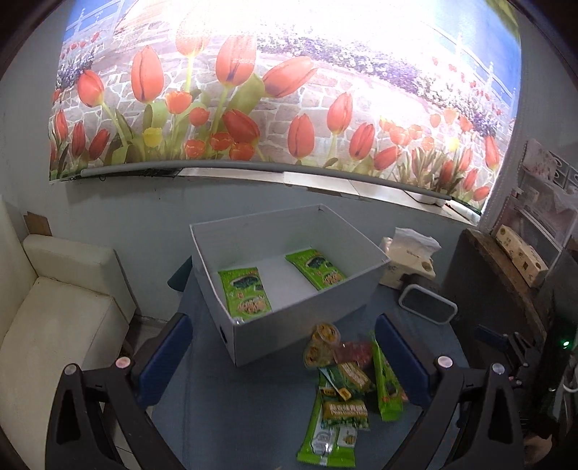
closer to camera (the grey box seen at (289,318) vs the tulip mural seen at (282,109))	grey box
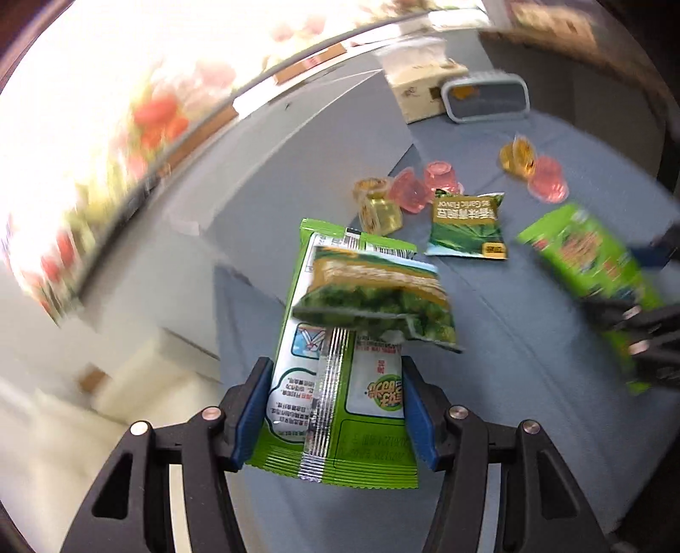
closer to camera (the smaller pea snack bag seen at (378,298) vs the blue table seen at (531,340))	smaller pea snack bag
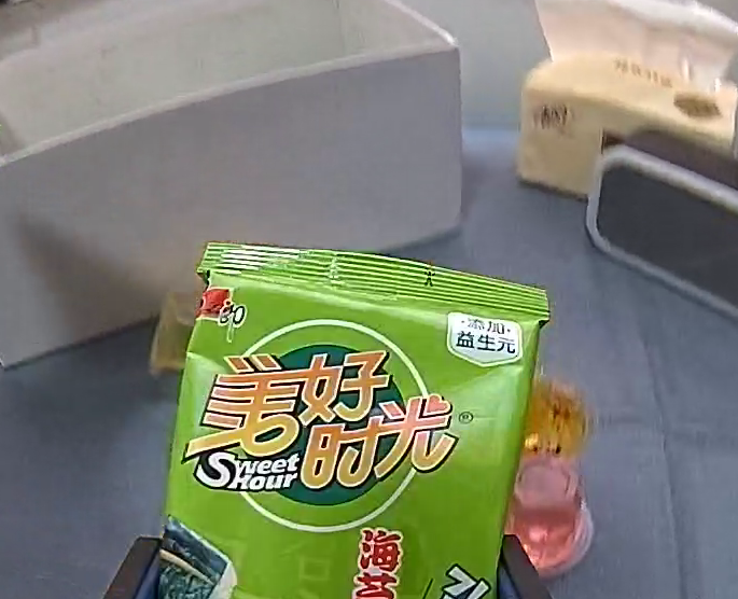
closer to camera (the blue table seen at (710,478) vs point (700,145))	blue table seen at (710,478)
